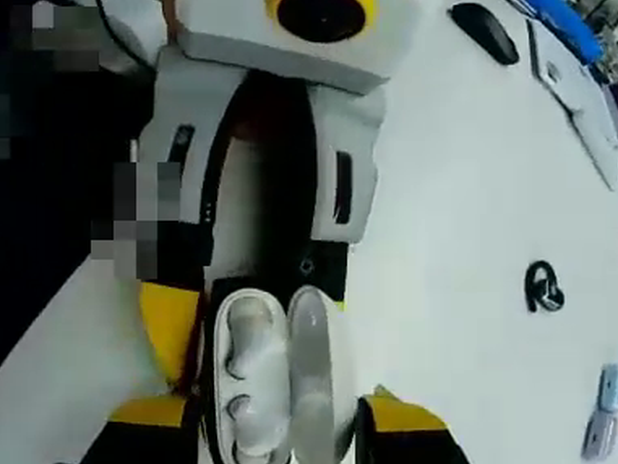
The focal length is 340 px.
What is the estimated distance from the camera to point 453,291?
0.183m

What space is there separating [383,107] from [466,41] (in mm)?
287

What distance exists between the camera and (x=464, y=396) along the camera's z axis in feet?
0.535

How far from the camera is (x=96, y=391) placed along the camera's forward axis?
109 mm

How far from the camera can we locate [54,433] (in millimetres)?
95

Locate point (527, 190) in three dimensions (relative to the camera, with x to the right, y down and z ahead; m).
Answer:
(0.186, -0.035, 0.246)

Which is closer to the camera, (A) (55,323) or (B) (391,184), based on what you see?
(A) (55,323)

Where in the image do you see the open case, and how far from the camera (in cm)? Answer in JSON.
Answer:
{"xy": [260, 380], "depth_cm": 9.4}

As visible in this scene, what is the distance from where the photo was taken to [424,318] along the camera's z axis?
0.559ft

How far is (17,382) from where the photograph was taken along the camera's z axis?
0.314ft

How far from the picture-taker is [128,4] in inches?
11.19

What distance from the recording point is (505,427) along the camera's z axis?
0.542 feet

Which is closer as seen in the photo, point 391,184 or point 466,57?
point 391,184

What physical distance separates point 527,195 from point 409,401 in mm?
198

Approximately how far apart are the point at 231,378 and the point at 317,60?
102 millimetres

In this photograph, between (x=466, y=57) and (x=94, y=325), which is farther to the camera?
(x=466, y=57)

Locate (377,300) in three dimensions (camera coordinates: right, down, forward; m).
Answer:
(0.034, 0.034, 0.165)

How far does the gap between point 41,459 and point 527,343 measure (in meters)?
0.285
